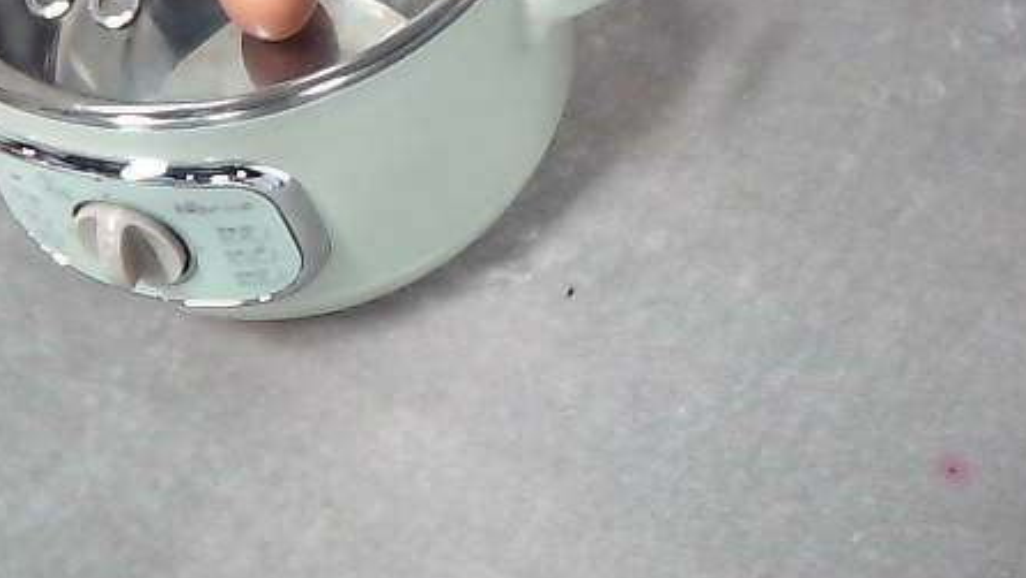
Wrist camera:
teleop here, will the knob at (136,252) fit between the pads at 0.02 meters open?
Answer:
No.
